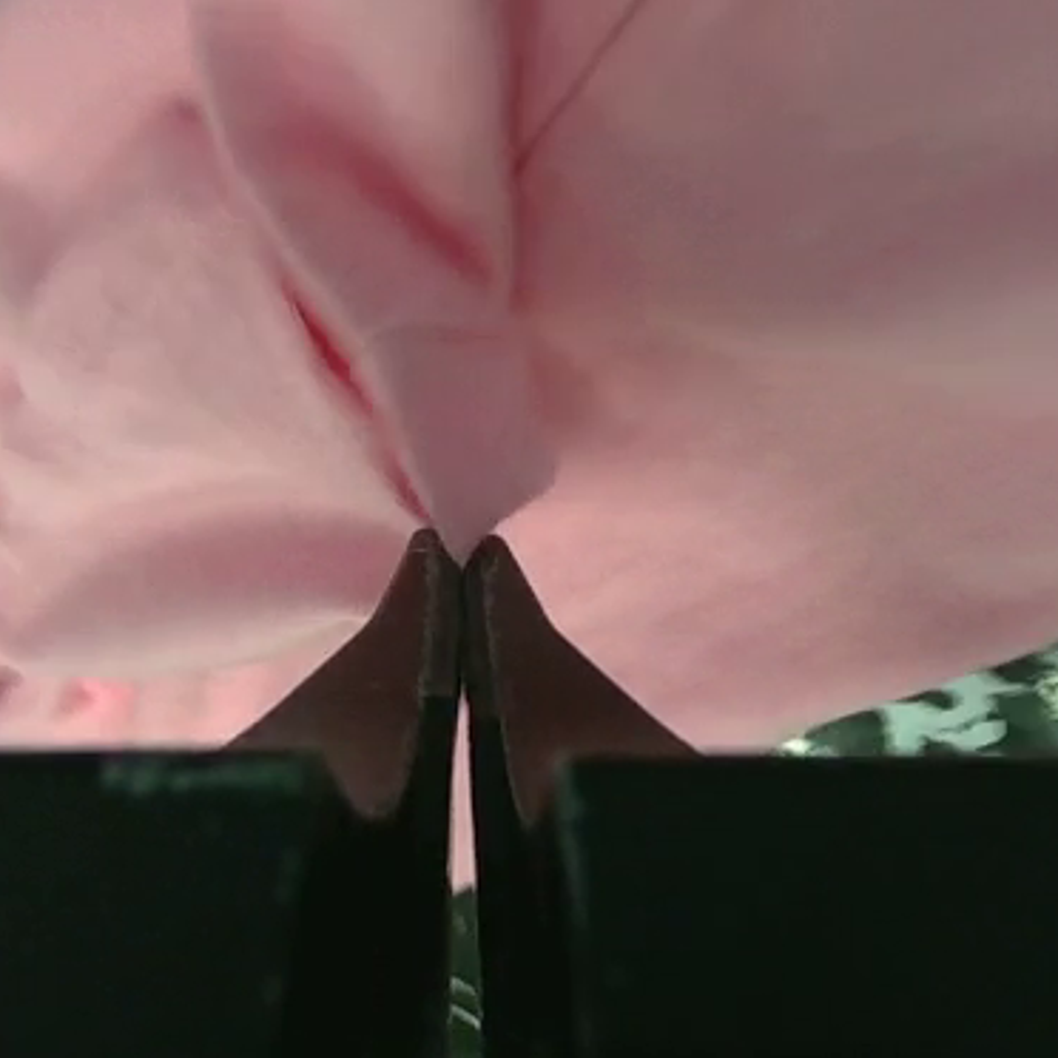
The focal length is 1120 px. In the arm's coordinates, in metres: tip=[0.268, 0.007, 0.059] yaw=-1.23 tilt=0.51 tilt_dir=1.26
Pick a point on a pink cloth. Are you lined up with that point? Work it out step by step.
Pink cloth: at (777, 169)
Going straight down, the gripper lands at: (573, 401)
Gap right in the image ~ 0.027 m
Gap up in the image ~ 0.043 m
Image right, in the arm's axes = (cos(yaw), sin(yaw)) = (cos(-1.23), sin(-1.23)) = (0.334, -0.942)
Image up, in the arm's axes = (-sin(yaw), cos(yaw)) = (0.942, 0.334)
Move = gap right * image right + gap up * image up = 0.027 * (0.334, -0.942) + 0.043 * (0.942, 0.334) = (0.050, -0.011) m
Target = tip + move = (0.268, 0.007) + (0.050, -0.011) = (0.318, -0.004) m
Distance to move = sqrt(0.050**2 + (-0.011)**2) = 0.051 m
Lined up (within 0.02 m)? 0.051 >= 0.02, so no
